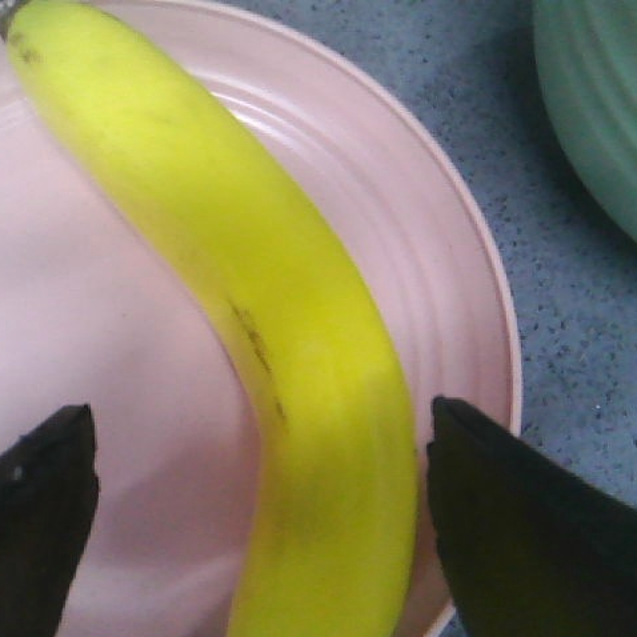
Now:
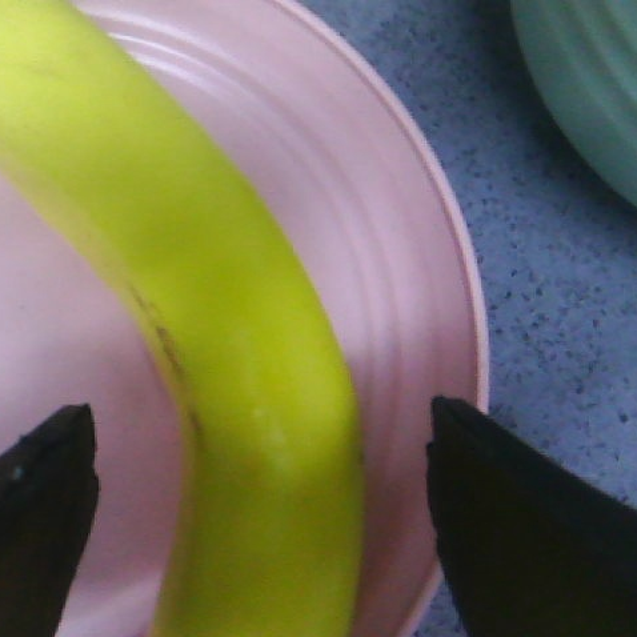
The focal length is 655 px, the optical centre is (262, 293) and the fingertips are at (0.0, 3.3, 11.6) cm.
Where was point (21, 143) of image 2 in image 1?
[141, 176]
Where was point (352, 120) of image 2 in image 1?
[402, 167]
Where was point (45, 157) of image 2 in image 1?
[162, 189]
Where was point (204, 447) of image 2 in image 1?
[289, 434]
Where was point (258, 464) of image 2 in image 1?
[332, 452]
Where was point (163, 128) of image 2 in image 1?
[256, 169]
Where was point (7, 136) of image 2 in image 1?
[129, 171]
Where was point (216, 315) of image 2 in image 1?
[301, 321]
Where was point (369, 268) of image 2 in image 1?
[417, 297]
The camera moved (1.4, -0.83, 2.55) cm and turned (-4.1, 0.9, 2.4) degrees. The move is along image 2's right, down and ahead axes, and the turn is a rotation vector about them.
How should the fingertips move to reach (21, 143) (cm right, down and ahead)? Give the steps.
Same point in image 1: (141, 176)
Lens distortion: small
Corrected for the turn = (141, 176) rotated by (4.1, -0.9, -2.4) degrees = (123, 132)
Parallax in x = 123 - 21 = 102 px
Pixels from centre = 123 - 262 = -139 px
Depth = (focal length × move right - pixels from centre × move ahead) / parallax = (655 × 1.4 - (-139) × 2.55) / 102 = (917 - (-354.45)) / 102 = 1271.45 / 102 = 12.5 cm
Right of the camera = (x - centre x) × depth / focal length = (21 - 262) × 12.5 / 655 = -4.6 cm
Down from the camera = (y - centre y) × depth / focal length = (143 - 293) × 12.5 / 655 = -2.9 cm
Offset = (right, down, depth) - fingertips = (-4.6, -2.9, 12.5) - (0.0, 3.3, 11.6) = (-4.6, -6.2, 0.9) cm
Between the fingers? no
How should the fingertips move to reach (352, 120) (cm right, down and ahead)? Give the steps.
Same point in image 1: (402, 167)
Lens distortion: small
Corrected for the turn = (402, 167) rotated by (4.1, -0.9, -2.4) degrees = (387, 112)
Parallax in x = 387 - 352 = 35 px
Pixels from centre = 387 - 262 = 125 px
Depth = (focal length × move right - pixels from centre × move ahead) / parallax = (655 × 1.4 - 125 × 2.55) / 35 = (917 - 318.75) / 35 = 598.25 / 35 = 17.1 cm
Right of the camera = (x - centre x) × depth / focal length = (352 - 262) × 17.1 / 655 = 2.3 cm
Down from the camera = (y - centre y) × depth / focal length = (120 - 293) × 17.1 / 655 = -4.5 cm
Offset = (right, down, depth) - fingertips = (2.3, -4.5, 17.1) - (0.0, 3.3, 11.6) = (2.3, -7.8, 5.5) cm
Between the fingers? no
